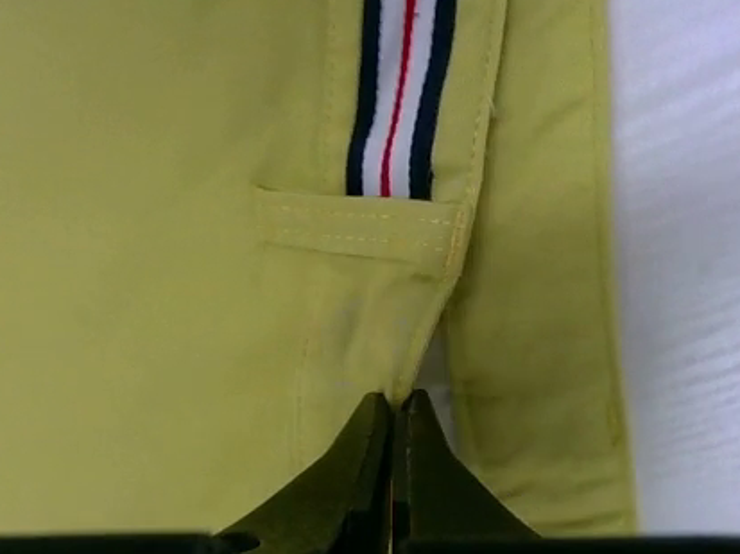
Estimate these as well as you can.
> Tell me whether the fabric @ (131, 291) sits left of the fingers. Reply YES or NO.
YES
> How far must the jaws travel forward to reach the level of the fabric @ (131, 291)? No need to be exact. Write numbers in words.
thirty-eight millimetres
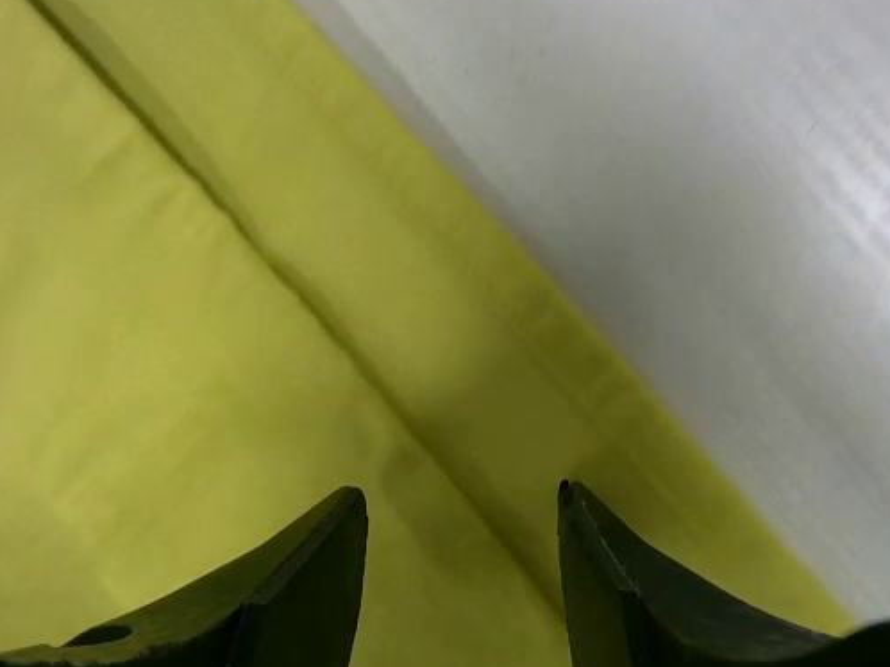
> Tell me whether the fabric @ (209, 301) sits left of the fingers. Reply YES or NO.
YES
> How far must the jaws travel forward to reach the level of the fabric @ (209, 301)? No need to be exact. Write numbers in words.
forty-eight millimetres
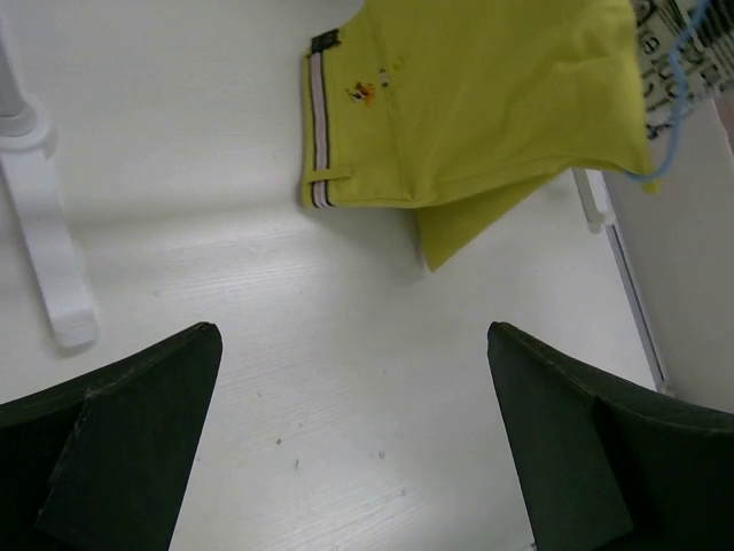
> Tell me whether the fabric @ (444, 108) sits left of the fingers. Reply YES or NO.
NO
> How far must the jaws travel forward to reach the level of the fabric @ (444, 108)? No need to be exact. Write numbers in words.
two hundred eighty-one millimetres
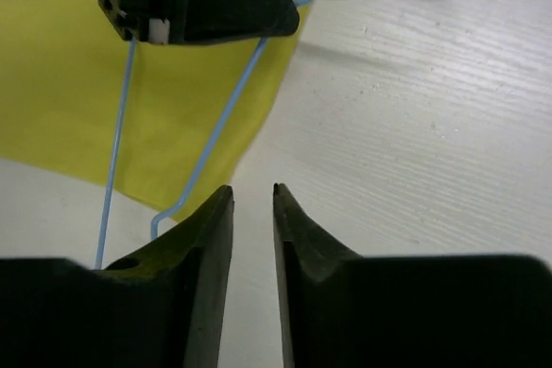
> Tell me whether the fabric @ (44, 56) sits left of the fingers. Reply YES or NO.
YES
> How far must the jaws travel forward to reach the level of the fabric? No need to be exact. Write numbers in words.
one hundred fifty-two millimetres
